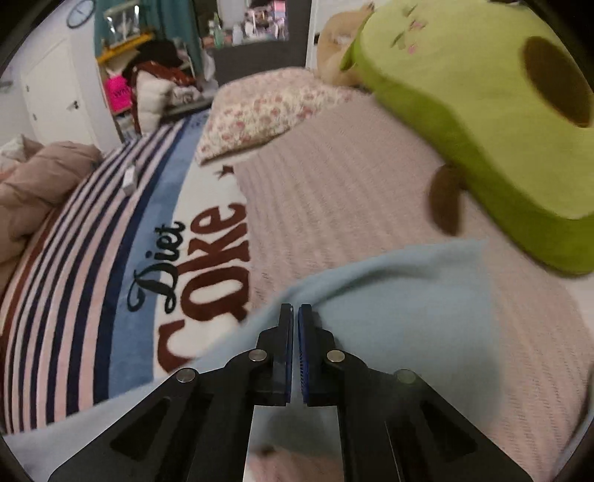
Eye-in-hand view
depth reading for point (435, 335) (cm):
9.8
dist point (390, 93) to point (337, 281) (cm):
19.6
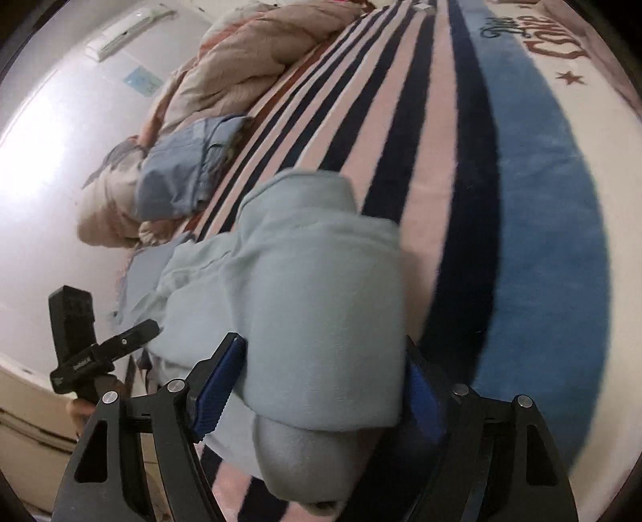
depth reading for point (227, 143) (cm):
39.1
dist point (475, 147) to point (366, 262) (cm):
12.2
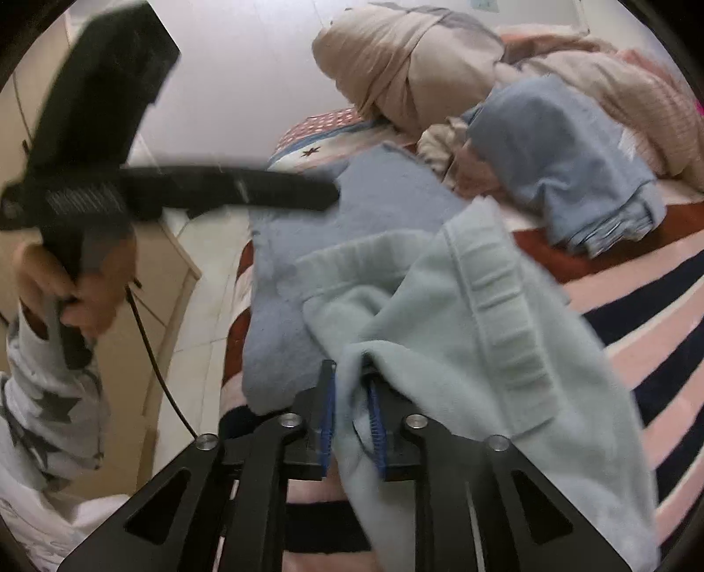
depth reading for point (502, 309) (cm):
10.2
dist point (302, 90) to point (456, 307) (cm):
189.1
